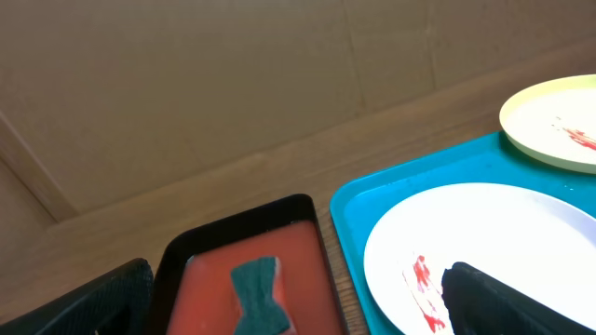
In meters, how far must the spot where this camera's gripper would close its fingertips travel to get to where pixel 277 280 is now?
0.212

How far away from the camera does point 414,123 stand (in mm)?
519

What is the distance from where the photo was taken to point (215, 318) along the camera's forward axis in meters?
0.296

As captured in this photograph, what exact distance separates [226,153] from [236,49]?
206 mm

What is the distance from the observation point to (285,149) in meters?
0.602

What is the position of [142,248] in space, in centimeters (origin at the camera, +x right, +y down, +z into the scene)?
(-24.1, 12.4, 46.1)

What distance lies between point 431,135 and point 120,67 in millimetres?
553

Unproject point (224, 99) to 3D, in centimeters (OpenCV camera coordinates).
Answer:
(-14.4, -13.4, 58.6)

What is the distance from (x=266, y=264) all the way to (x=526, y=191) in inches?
10.11

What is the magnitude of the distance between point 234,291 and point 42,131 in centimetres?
56.4

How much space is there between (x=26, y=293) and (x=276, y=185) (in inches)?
16.40

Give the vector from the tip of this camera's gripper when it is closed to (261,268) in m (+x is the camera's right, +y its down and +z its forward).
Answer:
(-0.037, 0.066, 0.206)

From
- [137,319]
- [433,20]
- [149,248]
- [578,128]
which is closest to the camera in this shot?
[137,319]

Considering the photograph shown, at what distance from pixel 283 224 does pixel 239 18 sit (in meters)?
0.375

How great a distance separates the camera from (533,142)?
1.145ft

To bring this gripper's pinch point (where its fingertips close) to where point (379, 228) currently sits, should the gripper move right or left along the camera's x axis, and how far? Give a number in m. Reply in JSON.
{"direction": "right", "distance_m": 0.081}

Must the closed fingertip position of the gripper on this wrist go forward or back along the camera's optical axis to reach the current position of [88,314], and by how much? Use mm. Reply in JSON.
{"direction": "back", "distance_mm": 28}

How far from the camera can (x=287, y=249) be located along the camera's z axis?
346mm

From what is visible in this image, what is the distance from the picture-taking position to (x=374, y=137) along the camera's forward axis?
20.64 inches

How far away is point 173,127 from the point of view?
1.977ft

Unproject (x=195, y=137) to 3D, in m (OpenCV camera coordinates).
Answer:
(-0.212, -0.063, 0.615)

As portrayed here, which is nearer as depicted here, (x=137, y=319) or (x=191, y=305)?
(x=137, y=319)

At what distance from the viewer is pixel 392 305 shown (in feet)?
0.783

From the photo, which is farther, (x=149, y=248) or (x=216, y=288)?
(x=149, y=248)

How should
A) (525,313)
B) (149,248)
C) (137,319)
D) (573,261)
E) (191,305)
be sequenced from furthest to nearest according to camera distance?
(149,248) > (191,305) > (573,261) > (137,319) > (525,313)

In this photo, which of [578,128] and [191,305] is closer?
[191,305]

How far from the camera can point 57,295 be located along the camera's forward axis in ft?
1.406
